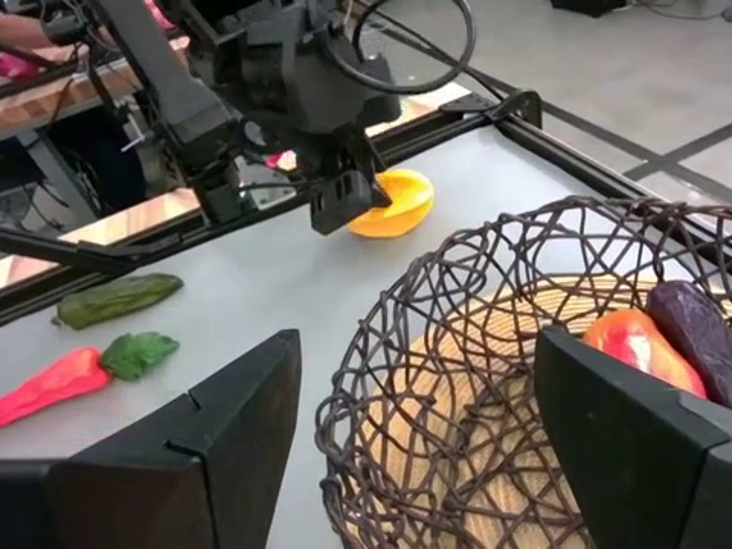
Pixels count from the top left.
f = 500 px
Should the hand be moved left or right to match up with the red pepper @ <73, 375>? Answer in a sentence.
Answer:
Aligning the TCP with the red pepper @ <73, 375> requires a shift to the left.
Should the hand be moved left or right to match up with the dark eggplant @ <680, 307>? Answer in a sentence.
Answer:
Aligning the TCP with the dark eggplant @ <680, 307> requires a shift to the right.
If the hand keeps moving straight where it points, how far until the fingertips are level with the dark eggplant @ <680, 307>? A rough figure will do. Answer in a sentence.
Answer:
The dark eggplant @ <680, 307> lies ahead of the gripper tips, along the gripper axis, by 184 millimetres.
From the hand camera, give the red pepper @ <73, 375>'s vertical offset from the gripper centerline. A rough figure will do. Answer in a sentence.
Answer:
Measured in the wrist cam image, the red pepper @ <73, 375>'s vertical distance from the end effector's aim line is 189 millimetres down.
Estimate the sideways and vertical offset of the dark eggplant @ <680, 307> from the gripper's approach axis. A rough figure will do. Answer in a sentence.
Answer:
The sideways and vertical offset from the gripper's axis to the dark eggplant @ <680, 307> is 176 millimetres right and 74 millimetres down.
